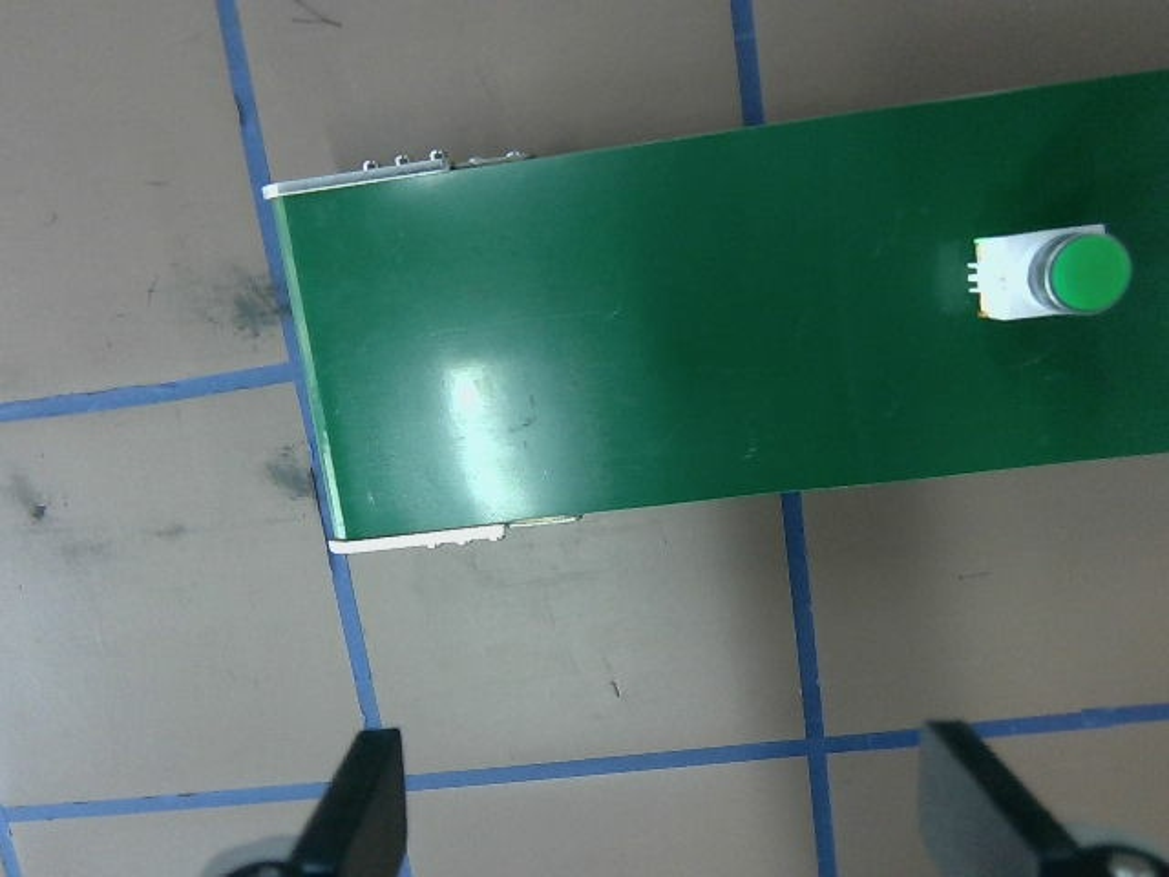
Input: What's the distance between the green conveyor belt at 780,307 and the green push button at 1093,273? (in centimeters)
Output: roughly 11.2 cm
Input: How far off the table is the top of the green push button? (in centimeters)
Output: roughly 11.9 cm
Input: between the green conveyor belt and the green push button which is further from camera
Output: the green conveyor belt
